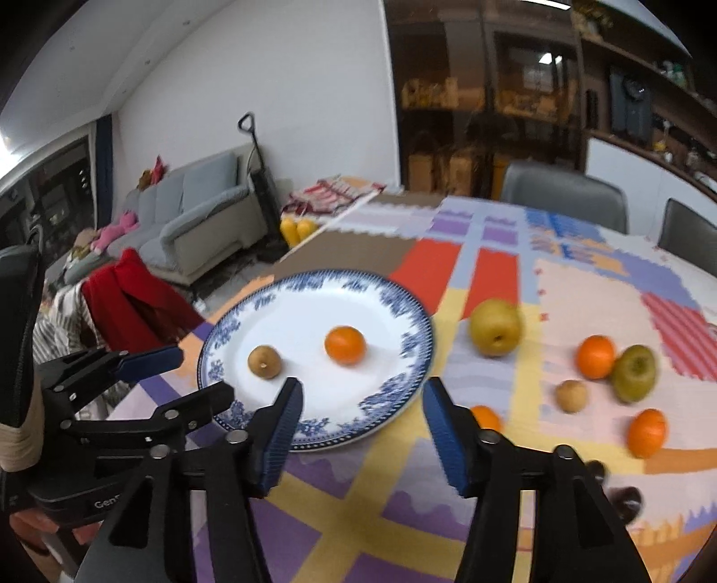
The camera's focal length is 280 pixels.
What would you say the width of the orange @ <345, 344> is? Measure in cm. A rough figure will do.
3 centimeters.
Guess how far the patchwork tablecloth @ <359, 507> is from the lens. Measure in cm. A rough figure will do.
14 centimeters.
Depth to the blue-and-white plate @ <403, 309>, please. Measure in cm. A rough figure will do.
26 centimeters.
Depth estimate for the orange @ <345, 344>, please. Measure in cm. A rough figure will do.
21 centimeters.
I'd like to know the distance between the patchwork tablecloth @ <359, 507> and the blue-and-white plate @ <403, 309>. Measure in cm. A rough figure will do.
18 centimeters.
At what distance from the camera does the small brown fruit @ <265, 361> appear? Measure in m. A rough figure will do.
0.21 meters.
